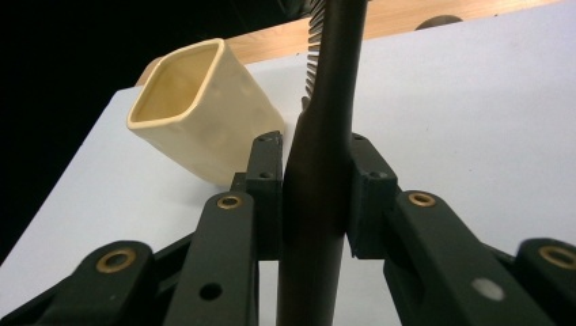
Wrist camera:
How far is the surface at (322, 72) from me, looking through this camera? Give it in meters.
Approx. 0.08m.
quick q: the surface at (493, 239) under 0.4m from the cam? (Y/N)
Y.
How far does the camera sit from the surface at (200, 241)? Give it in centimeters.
Approx. 6cm.
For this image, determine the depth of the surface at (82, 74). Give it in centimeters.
Approx. 104cm.
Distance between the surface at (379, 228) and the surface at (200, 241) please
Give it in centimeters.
Approx. 5cm.
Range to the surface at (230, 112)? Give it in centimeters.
Approx. 22cm.
